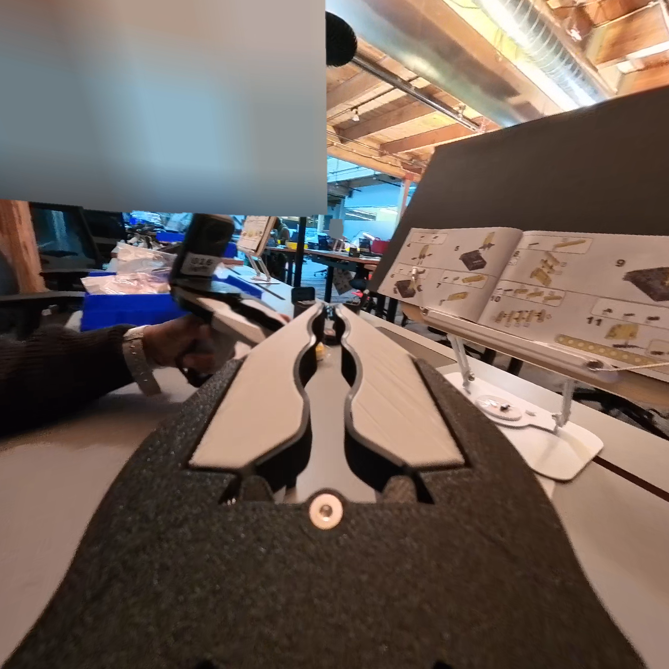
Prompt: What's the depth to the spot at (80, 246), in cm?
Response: 190.5 cm

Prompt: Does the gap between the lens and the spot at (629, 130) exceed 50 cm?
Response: No

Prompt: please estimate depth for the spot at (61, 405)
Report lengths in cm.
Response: 30.5 cm

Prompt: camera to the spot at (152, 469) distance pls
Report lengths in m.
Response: 0.063 m

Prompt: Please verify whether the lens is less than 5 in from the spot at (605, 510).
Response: No

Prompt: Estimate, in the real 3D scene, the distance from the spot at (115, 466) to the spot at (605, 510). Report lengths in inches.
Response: 18.7 in

